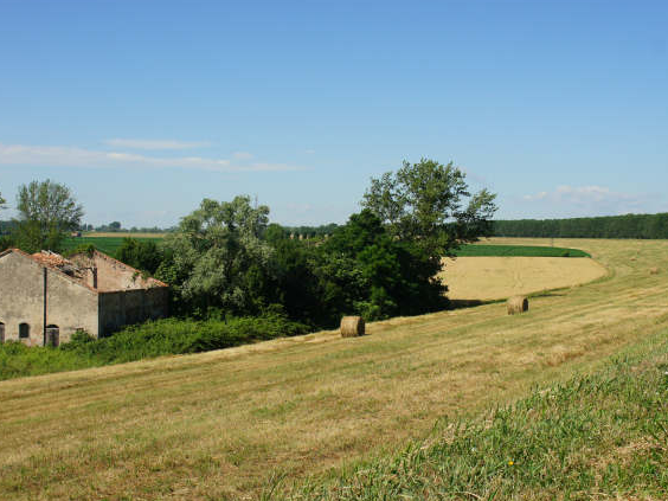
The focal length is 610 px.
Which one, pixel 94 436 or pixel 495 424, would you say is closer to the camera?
pixel 495 424

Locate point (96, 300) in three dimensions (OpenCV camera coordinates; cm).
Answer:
(-1316, 277, 3344)

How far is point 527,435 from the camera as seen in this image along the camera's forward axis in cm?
717

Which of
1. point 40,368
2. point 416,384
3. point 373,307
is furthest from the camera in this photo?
point 373,307

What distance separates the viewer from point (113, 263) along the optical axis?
133 ft

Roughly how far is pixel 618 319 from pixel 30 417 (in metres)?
22.8

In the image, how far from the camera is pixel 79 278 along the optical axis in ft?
120

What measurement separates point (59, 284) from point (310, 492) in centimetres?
3115

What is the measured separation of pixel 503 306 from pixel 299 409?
30.4 metres

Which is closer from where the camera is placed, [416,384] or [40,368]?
[416,384]

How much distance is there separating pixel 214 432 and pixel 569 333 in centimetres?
1575

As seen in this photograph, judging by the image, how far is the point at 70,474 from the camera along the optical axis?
9.85m

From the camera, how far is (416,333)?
92.1 feet

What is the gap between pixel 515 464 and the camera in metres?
6.26

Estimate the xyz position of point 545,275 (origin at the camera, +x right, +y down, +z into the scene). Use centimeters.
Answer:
(2550, 303, 7374)

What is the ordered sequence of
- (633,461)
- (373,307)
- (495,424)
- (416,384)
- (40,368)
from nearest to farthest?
(633,461), (495,424), (416,384), (40,368), (373,307)

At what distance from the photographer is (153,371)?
2327 centimetres

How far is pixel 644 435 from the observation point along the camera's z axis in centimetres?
668

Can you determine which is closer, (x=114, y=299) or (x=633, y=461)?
(x=633, y=461)

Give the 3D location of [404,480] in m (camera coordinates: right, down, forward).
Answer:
(0.74, 2.40, 6.33)

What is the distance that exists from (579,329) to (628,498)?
65.5 feet

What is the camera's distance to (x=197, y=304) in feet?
129

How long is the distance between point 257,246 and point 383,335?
44.8ft
